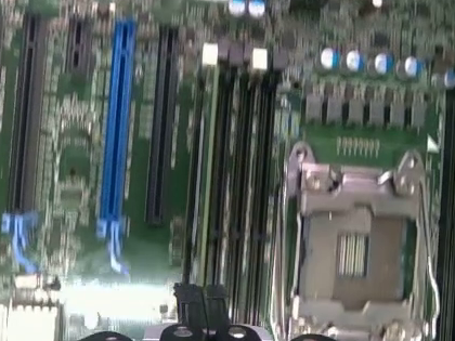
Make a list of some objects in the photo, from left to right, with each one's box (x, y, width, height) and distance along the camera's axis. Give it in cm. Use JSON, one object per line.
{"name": "black expansion slot", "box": [10, 13, 37, 199], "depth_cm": 19.5}
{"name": "black memory slot", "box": [66, 16, 26, 59], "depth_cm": 19.1}
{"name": "blue expansion slot", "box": [96, 21, 39, 253], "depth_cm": 19.0}
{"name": "black memory slot", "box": [145, 26, 34, 200], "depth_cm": 19.9}
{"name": "black expansion slot", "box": [182, 75, 23, 209], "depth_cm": 20.1}
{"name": "black memory slot", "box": [205, 68, 30, 217], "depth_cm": 20.1}
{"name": "black memory slot", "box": [225, 74, 31, 241], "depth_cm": 20.2}
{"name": "black memory slot", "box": [242, 75, 34, 250], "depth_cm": 20.2}

